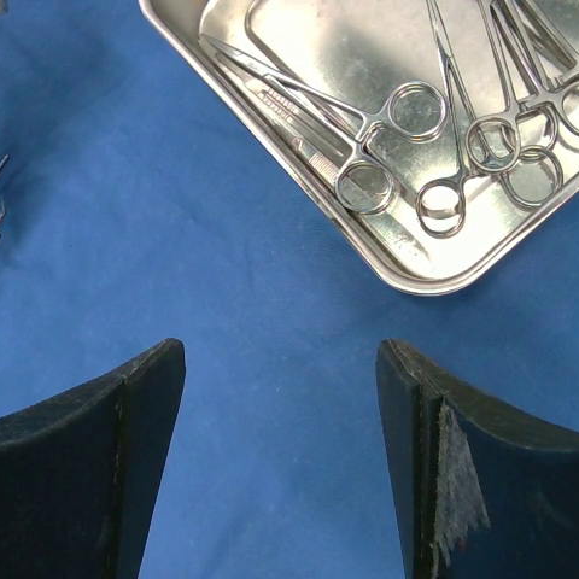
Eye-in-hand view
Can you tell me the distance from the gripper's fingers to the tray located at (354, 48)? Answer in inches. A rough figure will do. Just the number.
7

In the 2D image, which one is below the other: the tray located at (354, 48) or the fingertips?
the fingertips

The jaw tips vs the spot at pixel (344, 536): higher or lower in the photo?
higher

